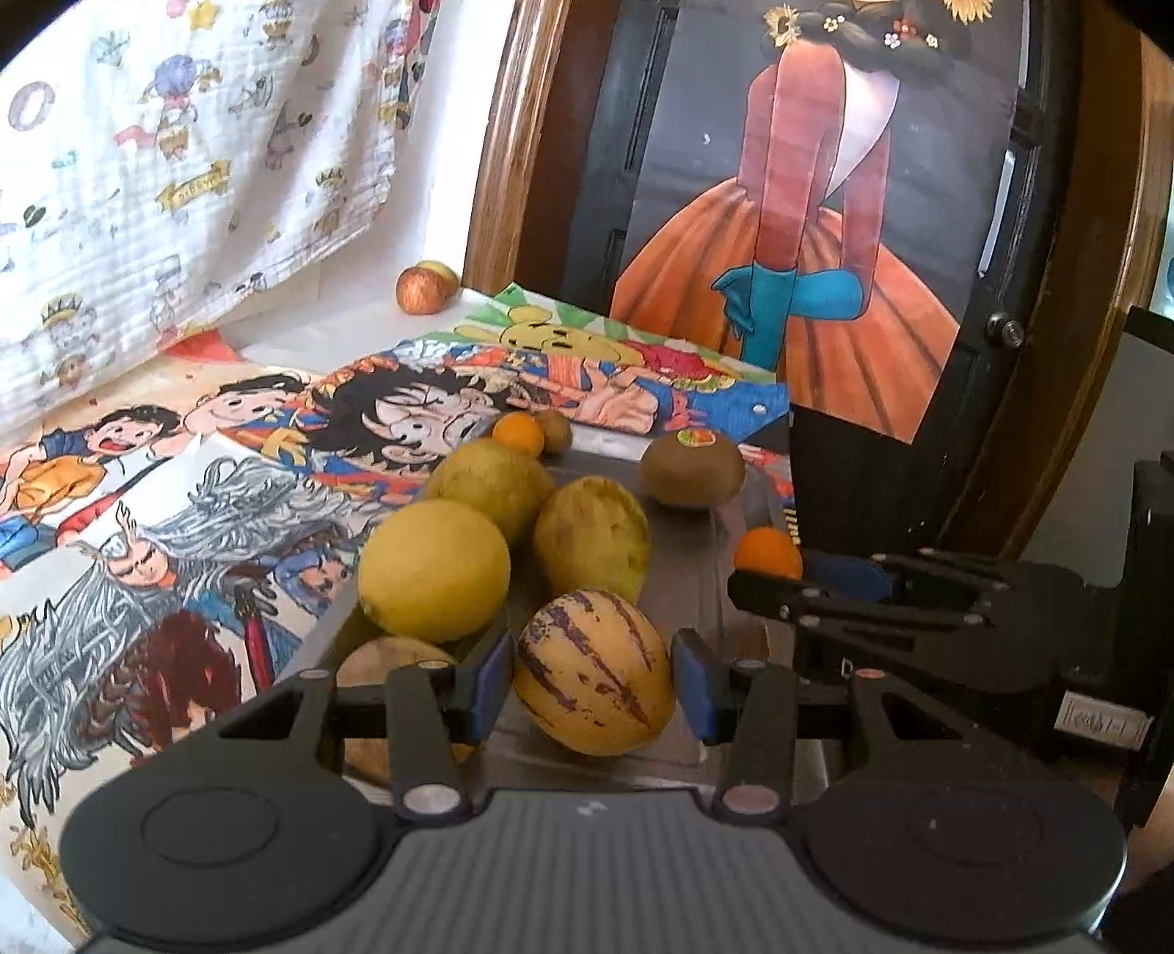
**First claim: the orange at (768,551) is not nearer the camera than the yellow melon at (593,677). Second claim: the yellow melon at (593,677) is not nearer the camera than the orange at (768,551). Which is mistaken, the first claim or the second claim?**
the second claim

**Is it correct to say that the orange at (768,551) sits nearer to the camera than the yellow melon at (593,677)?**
no

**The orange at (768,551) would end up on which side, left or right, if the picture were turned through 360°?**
right

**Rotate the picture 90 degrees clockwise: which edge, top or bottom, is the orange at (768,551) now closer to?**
bottom

